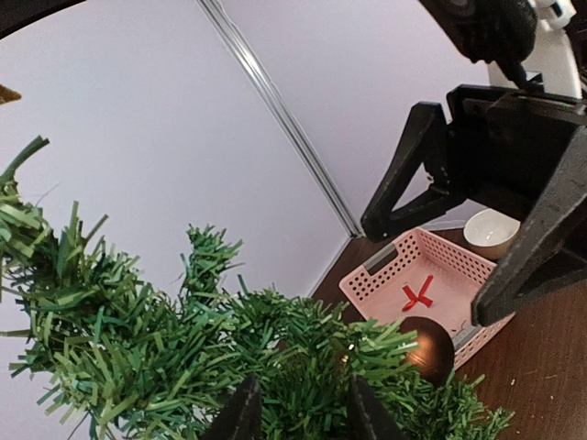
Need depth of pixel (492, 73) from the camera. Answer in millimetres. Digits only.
123

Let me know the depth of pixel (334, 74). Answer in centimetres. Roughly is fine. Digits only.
66

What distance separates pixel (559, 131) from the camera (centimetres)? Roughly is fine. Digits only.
9

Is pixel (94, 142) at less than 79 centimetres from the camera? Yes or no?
Yes

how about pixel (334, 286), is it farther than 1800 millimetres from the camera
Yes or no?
No

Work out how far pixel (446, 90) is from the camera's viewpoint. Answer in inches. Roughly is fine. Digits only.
21

